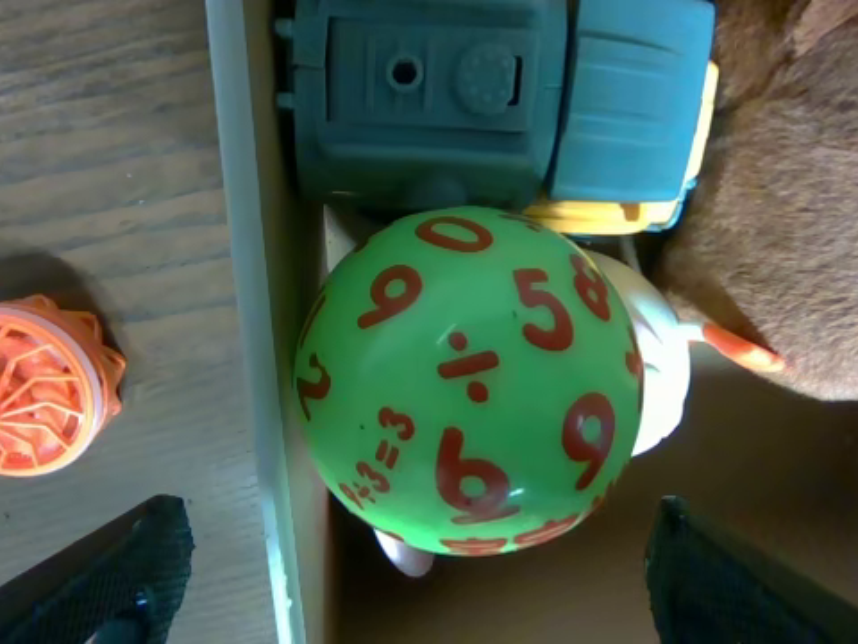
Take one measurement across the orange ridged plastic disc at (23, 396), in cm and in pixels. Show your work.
Physical span ≈ 5.2 cm
Edges: (4, 301), (39, 474)
Apparent span = sqrt((39 - 4)^2 + (474 - 301)^2) = 177 px
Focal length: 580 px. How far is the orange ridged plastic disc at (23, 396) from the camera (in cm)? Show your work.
Distance from the camera = focal length * physical span / apparent span = 580 * 5.2 / 177 = 17.0 cm
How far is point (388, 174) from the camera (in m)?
0.11
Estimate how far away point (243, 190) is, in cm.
8.8
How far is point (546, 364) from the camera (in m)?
0.09
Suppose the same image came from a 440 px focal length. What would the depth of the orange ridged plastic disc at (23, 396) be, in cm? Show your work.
Distance from the camera = focal length * physical span / apparent span = 440 * 5.2 / 177 = 12.9 cm
